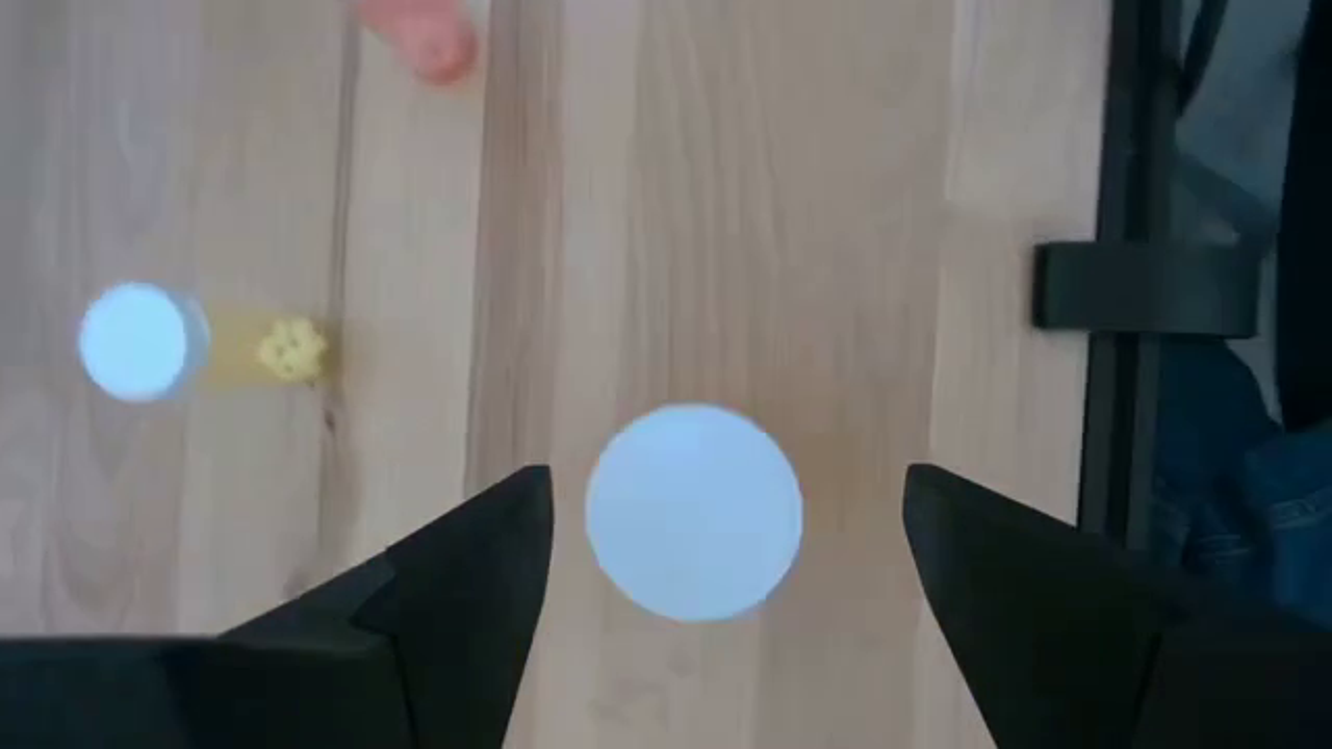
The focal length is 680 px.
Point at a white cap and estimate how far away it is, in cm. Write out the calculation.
Position in the image: (692, 487)
Opposite edges: (694, 404), (694, 621)
Span in pixels = 621 - 404 = 217 px
Real span: about 4.4 cm
Distance = focal length * real span / span in pixels = 680 * 4.4 / 217 = 13.8 cm
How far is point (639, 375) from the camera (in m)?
0.203
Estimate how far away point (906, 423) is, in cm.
19.8
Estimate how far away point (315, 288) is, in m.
0.210
